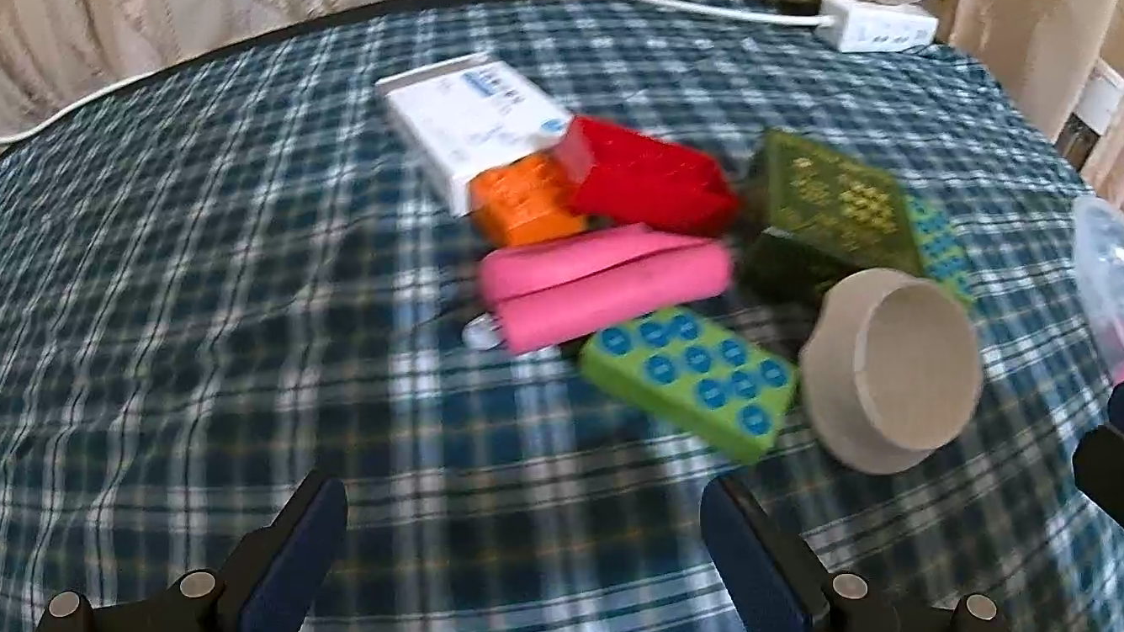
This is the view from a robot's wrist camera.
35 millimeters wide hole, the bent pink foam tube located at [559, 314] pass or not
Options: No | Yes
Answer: Yes
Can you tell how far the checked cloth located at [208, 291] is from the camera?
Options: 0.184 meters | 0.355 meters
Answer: 0.184 meters
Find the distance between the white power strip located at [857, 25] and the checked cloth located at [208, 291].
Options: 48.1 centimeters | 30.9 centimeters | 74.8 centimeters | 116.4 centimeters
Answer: 48.1 centimeters
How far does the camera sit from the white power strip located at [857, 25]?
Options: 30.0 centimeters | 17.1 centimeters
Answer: 30.0 centimeters
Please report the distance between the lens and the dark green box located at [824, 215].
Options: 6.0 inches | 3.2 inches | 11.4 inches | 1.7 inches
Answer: 6.0 inches
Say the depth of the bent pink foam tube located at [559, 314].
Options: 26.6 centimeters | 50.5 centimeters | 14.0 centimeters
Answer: 14.0 centimeters
